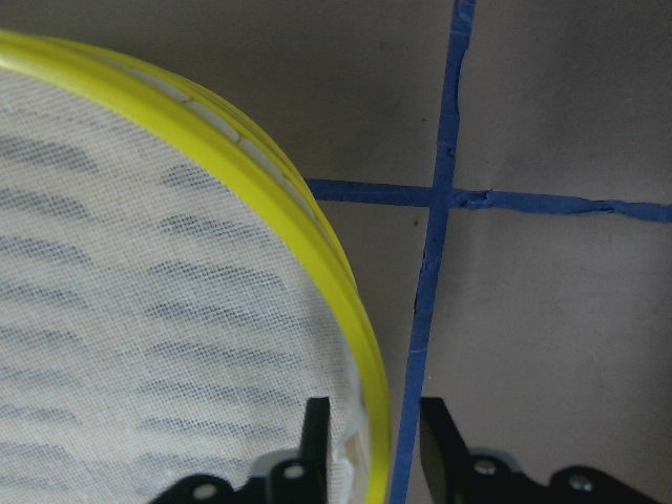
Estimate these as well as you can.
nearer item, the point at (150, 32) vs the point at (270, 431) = The point at (270, 431).
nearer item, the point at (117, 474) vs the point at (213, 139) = The point at (213, 139).
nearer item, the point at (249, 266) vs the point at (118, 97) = The point at (118, 97).
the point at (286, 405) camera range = 163 mm.
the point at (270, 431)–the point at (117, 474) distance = 56 mm.
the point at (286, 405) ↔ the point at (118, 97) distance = 107 mm.
